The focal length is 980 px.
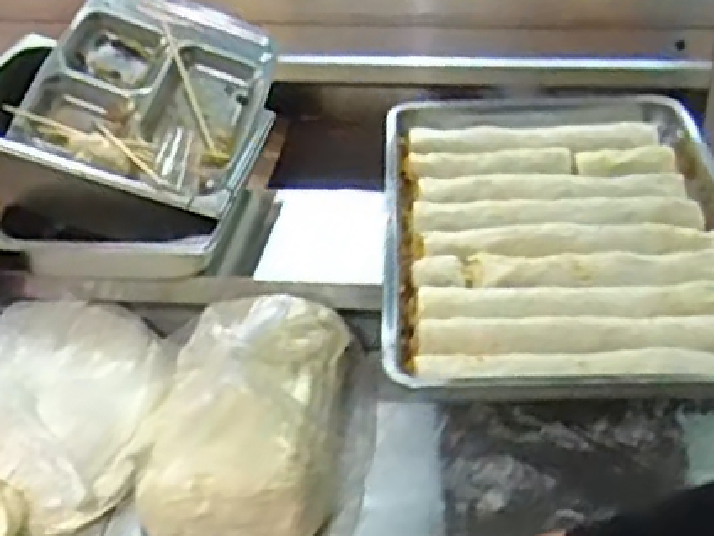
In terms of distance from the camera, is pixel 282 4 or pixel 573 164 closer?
pixel 573 164

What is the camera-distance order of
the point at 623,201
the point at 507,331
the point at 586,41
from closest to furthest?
the point at 507,331 < the point at 623,201 < the point at 586,41

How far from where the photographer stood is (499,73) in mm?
2567

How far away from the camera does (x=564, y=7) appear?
244.7 centimetres

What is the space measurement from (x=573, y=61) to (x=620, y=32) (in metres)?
0.14

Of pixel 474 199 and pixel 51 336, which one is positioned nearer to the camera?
pixel 51 336

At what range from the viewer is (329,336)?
1.07 meters

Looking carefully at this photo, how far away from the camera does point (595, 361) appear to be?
0.88m

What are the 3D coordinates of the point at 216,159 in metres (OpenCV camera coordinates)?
(-0.170, -0.131, 1.189)

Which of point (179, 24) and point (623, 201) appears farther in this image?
point (179, 24)

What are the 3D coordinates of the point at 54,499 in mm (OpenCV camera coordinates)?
(-293, 225, 961)

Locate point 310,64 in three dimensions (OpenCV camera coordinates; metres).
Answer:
(-0.117, -0.517, 2.493)

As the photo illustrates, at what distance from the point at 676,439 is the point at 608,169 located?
358mm

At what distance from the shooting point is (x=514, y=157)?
1240 millimetres

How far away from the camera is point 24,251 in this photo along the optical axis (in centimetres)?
108.1

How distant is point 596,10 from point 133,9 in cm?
149.0

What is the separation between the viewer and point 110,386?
1006mm

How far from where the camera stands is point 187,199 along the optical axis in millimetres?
1056

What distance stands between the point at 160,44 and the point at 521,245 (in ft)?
1.79

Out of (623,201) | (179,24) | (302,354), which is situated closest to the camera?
(302,354)

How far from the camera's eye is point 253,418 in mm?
921

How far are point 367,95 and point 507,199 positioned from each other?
158.2 centimetres

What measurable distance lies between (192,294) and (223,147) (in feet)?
0.67
